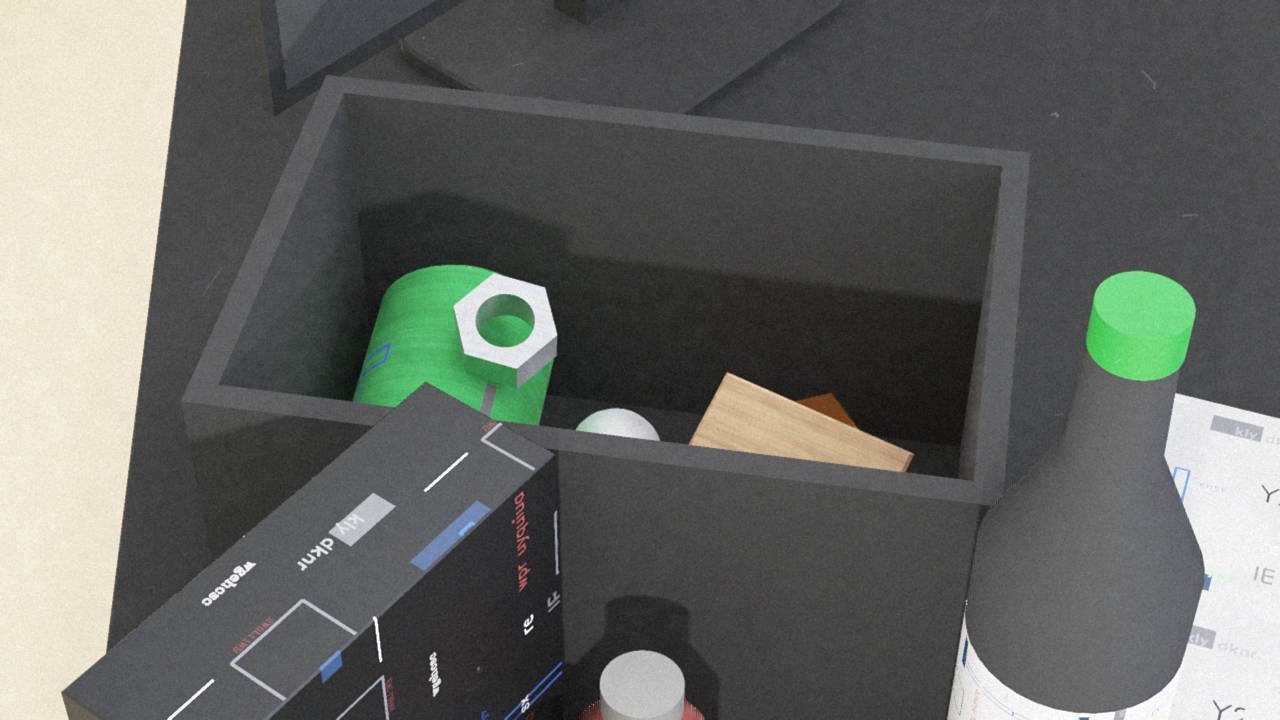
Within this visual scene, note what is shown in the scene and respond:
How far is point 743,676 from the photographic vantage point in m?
0.89

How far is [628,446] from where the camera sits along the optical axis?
32.36 inches

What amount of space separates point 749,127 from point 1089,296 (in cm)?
25.9

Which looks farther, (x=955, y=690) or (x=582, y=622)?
(x=582, y=622)

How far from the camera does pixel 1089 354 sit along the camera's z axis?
2.284 ft

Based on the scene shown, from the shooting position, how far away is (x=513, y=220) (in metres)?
1.00

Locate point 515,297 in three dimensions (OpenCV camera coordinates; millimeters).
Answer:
(-51, -26, 944)

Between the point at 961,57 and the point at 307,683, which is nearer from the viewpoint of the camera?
the point at 307,683

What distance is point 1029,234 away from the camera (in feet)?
3.82

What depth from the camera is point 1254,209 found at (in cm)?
118.0

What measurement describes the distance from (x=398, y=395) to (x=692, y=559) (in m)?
0.16

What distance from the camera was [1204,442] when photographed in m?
1.04

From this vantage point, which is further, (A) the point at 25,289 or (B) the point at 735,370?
(A) the point at 25,289

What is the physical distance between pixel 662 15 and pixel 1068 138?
23.7 centimetres

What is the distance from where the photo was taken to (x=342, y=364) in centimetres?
102.4

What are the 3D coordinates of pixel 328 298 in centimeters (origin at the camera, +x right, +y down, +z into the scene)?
(-13.4, -2.7, 98.5)

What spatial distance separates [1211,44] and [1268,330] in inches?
9.21
